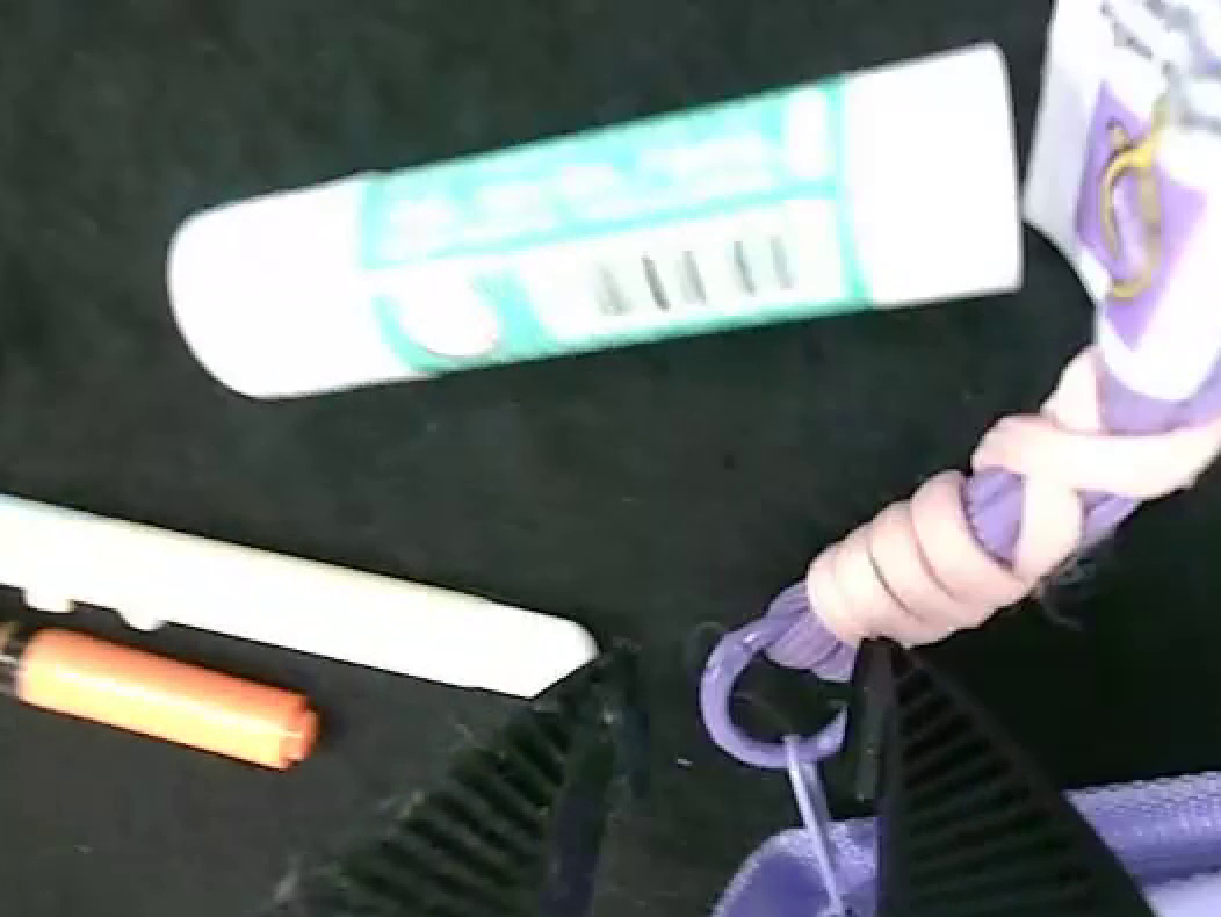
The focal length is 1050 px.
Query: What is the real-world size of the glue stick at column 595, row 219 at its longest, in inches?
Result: 3.3
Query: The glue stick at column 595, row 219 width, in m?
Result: 0.020
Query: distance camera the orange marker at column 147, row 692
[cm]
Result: 15.9
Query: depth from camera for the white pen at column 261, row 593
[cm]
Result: 14.5
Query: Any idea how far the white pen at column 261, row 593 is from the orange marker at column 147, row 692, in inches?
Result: 1.2
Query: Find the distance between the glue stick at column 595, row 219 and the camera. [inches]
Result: 3.8
